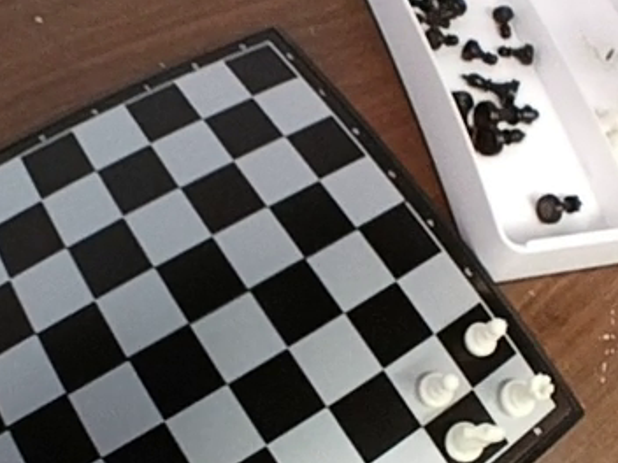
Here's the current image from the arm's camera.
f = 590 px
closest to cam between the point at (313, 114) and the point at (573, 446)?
the point at (573, 446)

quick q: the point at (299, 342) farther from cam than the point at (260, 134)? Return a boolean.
false

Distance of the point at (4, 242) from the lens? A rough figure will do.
~26 cm

